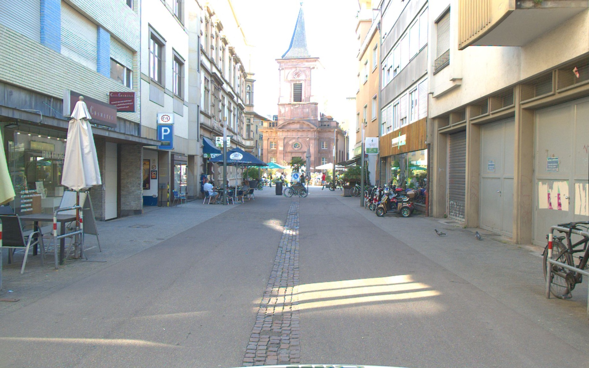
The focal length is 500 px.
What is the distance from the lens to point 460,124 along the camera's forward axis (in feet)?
54.3

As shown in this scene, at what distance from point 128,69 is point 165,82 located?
3.93 m

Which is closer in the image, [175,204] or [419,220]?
[419,220]

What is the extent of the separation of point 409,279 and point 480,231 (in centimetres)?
656

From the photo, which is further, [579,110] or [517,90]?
[517,90]

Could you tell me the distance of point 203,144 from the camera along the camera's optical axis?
31560 mm

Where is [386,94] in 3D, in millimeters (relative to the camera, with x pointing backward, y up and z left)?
(-29612, 4904, -5187)

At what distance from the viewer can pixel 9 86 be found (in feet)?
34.0

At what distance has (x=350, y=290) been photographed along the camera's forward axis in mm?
6909

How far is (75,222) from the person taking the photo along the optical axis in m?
9.38

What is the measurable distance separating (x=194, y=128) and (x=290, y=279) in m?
21.5

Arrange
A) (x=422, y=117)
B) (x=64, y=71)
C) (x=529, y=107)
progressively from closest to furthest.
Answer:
(x=529, y=107) < (x=64, y=71) < (x=422, y=117)

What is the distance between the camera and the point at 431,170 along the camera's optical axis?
19431 mm

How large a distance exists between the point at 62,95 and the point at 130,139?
3055mm

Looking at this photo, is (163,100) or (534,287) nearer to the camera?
(534,287)

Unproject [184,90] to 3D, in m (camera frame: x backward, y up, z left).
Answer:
(-26.75, 4.66, 6.19)

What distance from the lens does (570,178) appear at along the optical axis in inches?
407

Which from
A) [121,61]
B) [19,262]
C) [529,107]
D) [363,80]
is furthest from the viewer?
[363,80]

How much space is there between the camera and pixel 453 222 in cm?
1686

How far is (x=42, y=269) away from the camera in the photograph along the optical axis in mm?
8037

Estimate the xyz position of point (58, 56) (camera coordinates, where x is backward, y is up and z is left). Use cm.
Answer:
(-1241, 297, 603)

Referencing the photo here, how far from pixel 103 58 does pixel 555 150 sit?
13004 millimetres

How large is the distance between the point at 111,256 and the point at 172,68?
16.1 meters
